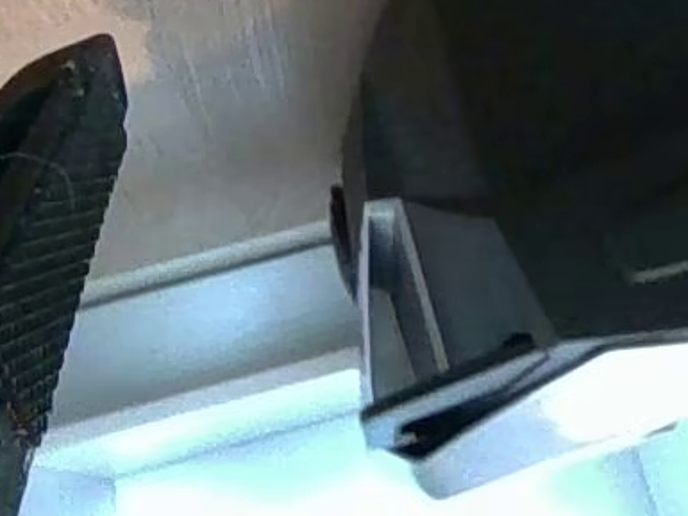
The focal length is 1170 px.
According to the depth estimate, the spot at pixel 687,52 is 38 cm from the camera.
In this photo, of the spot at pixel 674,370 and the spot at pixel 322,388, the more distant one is the spot at pixel 322,388.
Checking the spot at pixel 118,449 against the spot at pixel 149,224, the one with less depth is the spot at pixel 149,224.
